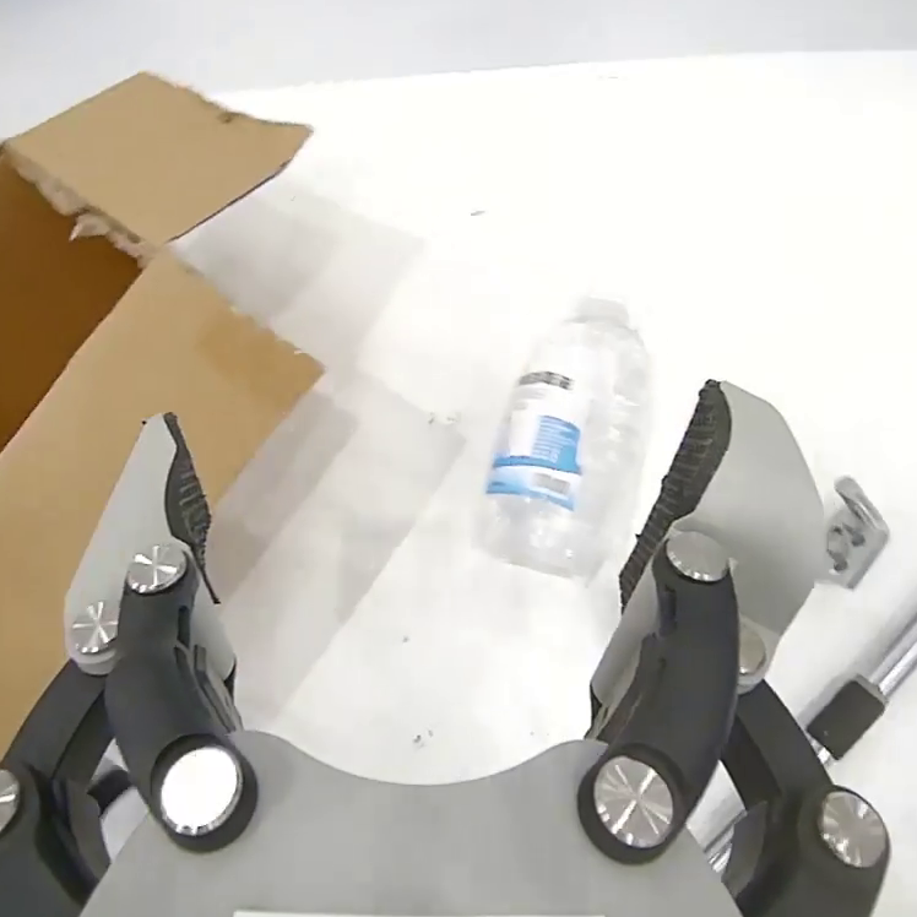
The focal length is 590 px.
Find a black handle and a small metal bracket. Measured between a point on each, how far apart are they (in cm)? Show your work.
Black handle: at (848, 716), depth ≈ 26.1 cm
Small metal bracket: at (850, 530), depth ≈ 28.2 cm
Gap in the image plane ≈ 8.4 cm
Depth gap = 28.2 - 26.1 = 2.1 cm
Straight-line distance = sqrt(gap in the image plane^2 + depth gap^2) = sqrt(8.4^2 + 2.1^2) = 8.7 cm
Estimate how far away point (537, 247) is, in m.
0.426
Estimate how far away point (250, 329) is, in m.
0.292
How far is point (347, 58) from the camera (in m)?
1.596
